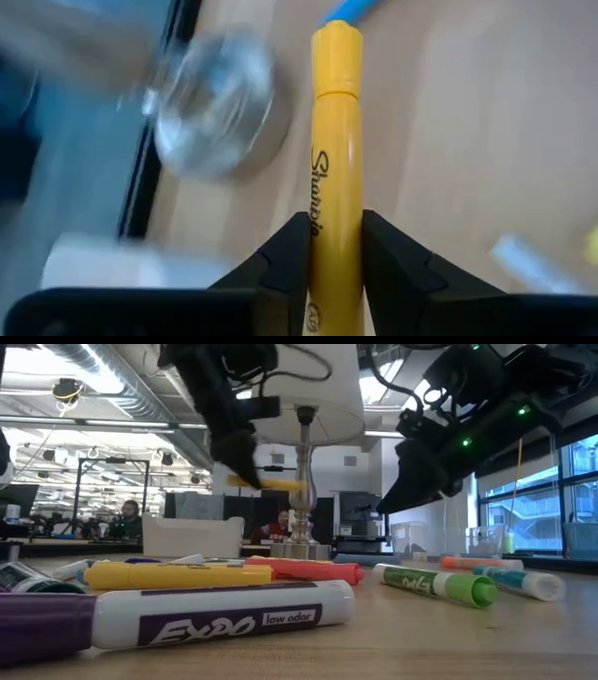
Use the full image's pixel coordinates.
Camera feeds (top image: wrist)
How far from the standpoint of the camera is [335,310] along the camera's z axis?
0.09 metres

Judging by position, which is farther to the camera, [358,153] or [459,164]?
[459,164]

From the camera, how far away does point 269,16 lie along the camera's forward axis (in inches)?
11.71

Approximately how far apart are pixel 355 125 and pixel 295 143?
0.16 metres

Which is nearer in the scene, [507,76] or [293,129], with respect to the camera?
[507,76]

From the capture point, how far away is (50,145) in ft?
4.98

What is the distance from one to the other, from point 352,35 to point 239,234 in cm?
20.6

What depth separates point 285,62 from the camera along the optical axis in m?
0.28

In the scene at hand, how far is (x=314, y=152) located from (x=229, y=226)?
198 mm

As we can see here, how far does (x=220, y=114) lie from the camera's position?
25.0 cm

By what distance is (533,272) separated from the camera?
0.17 metres

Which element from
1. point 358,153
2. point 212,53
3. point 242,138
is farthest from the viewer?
point 212,53

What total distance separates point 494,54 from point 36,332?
24.4cm

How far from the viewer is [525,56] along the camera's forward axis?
0.637 feet

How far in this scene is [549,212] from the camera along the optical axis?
6.92 inches

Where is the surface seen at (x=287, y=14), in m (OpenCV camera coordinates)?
(-0.010, -0.136, 0.288)

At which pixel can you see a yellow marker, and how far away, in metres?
(337,159), 0.095 metres

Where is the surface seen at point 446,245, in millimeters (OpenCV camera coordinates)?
(91, 48, 198)
